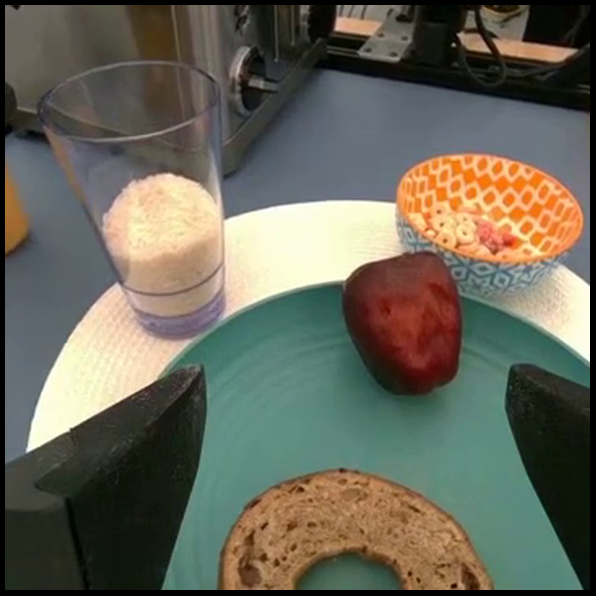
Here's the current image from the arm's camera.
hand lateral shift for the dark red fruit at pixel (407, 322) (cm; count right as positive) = 4.0
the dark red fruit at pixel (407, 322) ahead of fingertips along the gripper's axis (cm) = 14.7
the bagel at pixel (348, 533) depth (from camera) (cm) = 22.5
